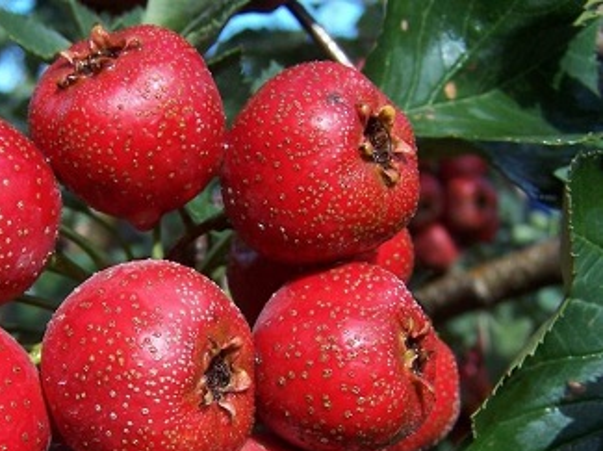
Determine the distance from the red hawthorn fruit at (x=151, y=373) to the hawthorn tree branch at (x=492, y=281).
13.1cm.
What distance separates the fruit calyx at (x=95, y=54) from the camera?
18.9cm.
distance from camera to the red hawthorn fruit at (x=151, y=373)?
17.6cm.
what is distance of the hawthorn tree branch at (x=492, y=281) to the camera
29.3cm.
